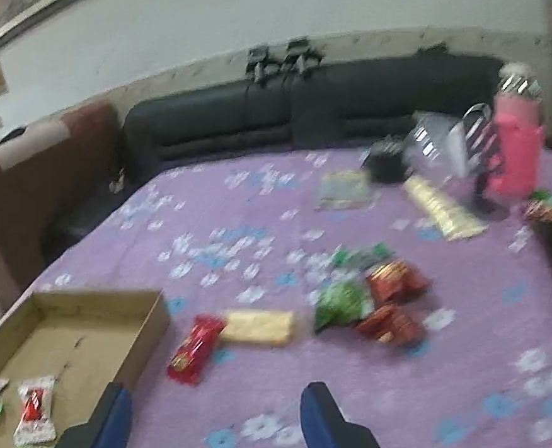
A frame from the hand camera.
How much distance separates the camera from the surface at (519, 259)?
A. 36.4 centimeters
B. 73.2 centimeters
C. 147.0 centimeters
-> A.
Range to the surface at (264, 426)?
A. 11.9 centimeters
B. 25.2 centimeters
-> B.
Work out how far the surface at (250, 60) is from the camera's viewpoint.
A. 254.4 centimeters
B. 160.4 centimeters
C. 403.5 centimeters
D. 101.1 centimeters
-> B.
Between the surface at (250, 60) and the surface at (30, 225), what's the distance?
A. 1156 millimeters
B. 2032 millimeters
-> A.
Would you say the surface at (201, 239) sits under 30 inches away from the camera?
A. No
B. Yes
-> B.
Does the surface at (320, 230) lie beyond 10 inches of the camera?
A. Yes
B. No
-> A.
